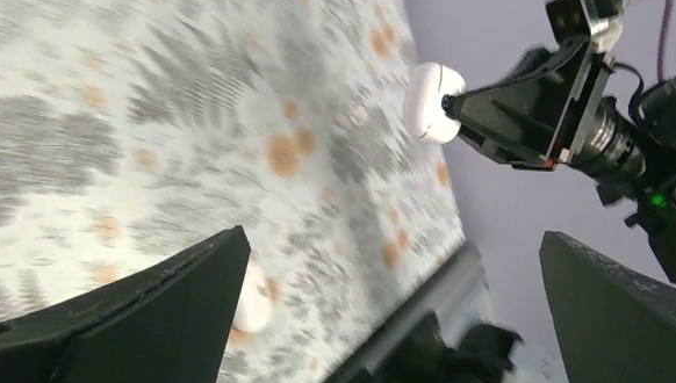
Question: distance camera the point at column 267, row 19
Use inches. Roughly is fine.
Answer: 21 in.

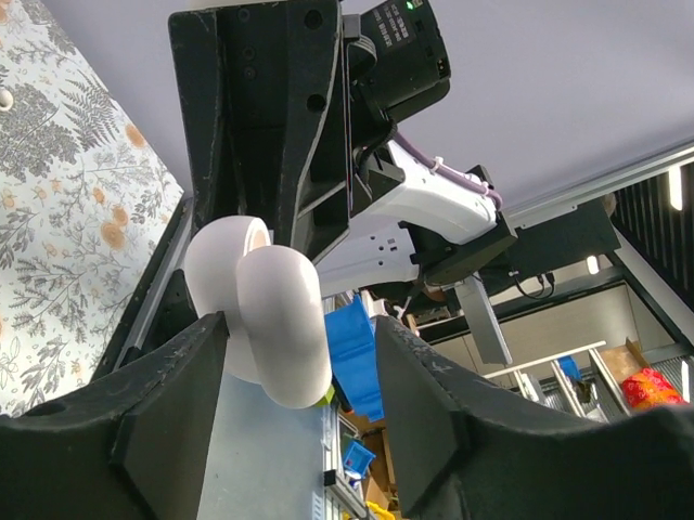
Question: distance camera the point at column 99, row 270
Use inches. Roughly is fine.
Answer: 21 in.

